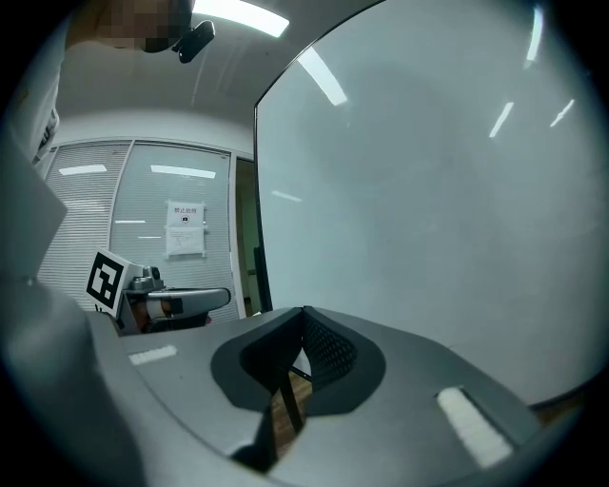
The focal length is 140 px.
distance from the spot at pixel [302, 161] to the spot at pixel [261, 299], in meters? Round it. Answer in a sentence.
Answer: The spot at pixel [302, 161] and the spot at pixel [261, 299] sit about 0.34 meters from each other.
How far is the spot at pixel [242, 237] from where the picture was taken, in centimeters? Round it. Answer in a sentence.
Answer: The camera is separated from the spot at pixel [242, 237] by 137 centimeters.
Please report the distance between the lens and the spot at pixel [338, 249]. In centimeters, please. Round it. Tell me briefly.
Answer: The depth of the spot at pixel [338, 249] is 21 centimeters.
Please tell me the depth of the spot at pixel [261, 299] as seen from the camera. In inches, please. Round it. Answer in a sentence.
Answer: In camera coordinates, the spot at pixel [261, 299] has a depth of 14 inches.
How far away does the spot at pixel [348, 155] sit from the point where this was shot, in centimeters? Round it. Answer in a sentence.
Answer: In this image, the depth of the spot at pixel [348, 155] is roughly 19 centimeters.
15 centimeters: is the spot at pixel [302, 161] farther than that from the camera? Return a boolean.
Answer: True
